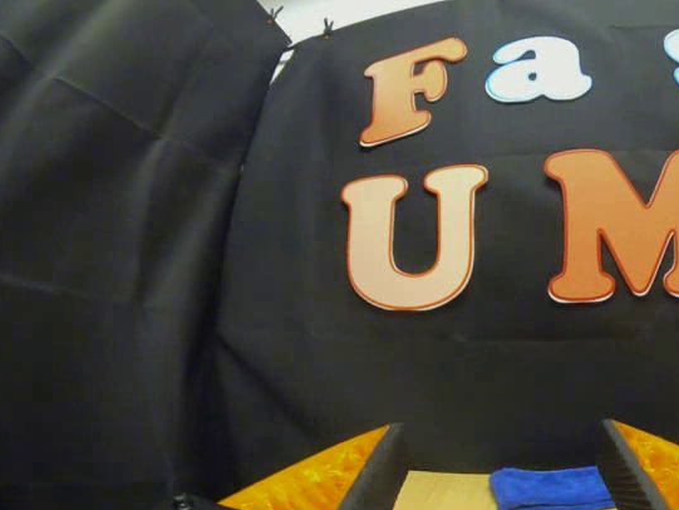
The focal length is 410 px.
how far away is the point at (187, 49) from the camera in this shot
0.858m

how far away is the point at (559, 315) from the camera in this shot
0.609m

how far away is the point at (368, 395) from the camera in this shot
0.803m

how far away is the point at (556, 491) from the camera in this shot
0.465m

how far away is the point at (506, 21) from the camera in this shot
0.810m

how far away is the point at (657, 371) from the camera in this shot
0.497m

